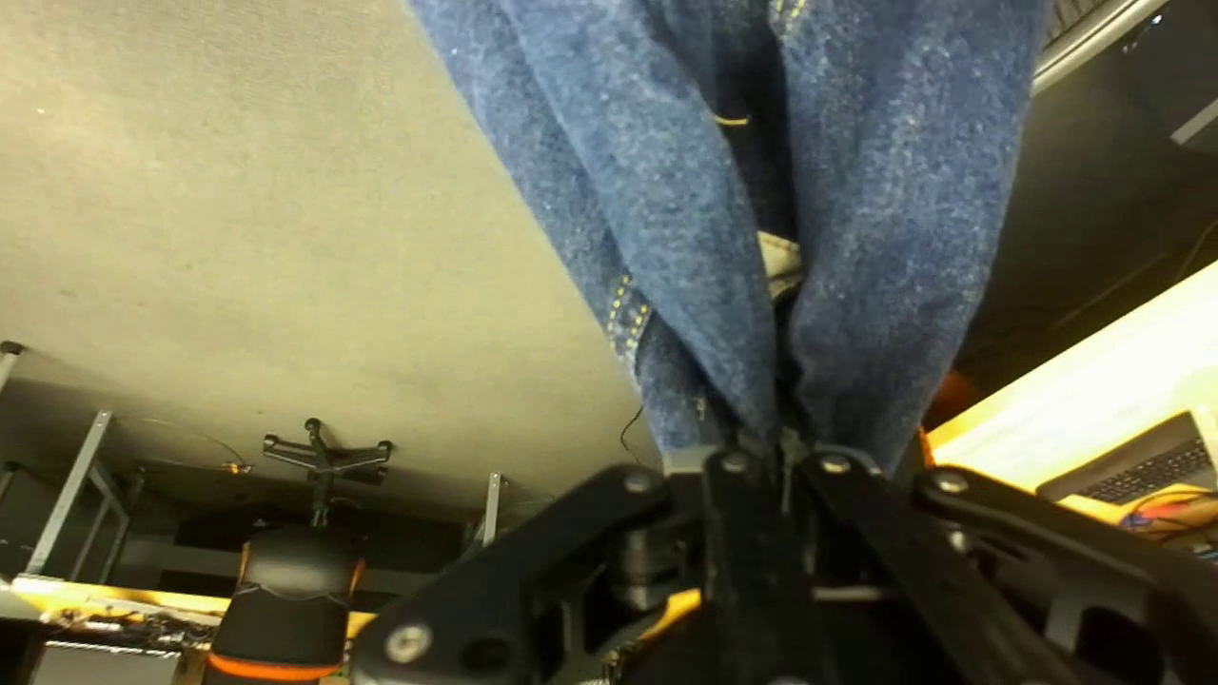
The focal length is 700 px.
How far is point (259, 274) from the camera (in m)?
2.404
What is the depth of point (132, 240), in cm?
229.6
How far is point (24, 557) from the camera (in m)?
3.824
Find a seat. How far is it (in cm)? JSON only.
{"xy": [281, 634], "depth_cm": 293.0}
